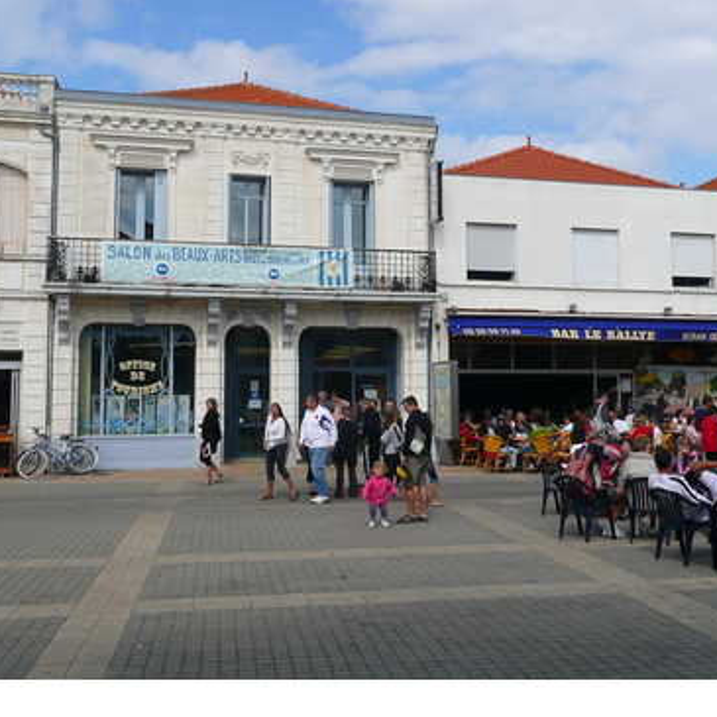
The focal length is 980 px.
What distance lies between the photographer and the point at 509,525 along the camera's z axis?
42.8ft

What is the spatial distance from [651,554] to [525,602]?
2943 millimetres

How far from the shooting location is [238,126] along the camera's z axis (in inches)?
889

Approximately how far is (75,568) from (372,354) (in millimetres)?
14072

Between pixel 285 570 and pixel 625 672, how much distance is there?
4294mm

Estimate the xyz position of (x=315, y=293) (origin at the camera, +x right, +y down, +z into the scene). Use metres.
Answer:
(-0.98, -1.47, 22.28)

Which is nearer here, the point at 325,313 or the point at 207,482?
the point at 207,482

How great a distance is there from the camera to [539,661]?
21.6 feet

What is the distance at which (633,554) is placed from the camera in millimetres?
10771

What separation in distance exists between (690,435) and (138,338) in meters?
12.5

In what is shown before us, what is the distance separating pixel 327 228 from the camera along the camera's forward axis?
2301 cm

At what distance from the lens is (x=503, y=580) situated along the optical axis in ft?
30.7

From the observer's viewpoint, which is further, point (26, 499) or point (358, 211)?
point (358, 211)

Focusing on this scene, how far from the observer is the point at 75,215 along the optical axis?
21616mm

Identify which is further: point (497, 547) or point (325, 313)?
point (325, 313)

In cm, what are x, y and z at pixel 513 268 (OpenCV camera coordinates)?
(384, -224, 2428)

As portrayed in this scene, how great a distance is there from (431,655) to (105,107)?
58.8 ft

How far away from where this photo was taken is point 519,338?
80.9ft

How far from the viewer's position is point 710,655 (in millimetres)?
6727

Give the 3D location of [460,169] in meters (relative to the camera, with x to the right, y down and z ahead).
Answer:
(2.78, -5.13, 26.48)

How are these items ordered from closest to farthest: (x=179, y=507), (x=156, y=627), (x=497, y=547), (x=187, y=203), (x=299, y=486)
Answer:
(x=156, y=627), (x=497, y=547), (x=179, y=507), (x=299, y=486), (x=187, y=203)

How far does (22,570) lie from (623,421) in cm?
1071

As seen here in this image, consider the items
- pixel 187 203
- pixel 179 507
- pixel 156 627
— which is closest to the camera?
pixel 156 627
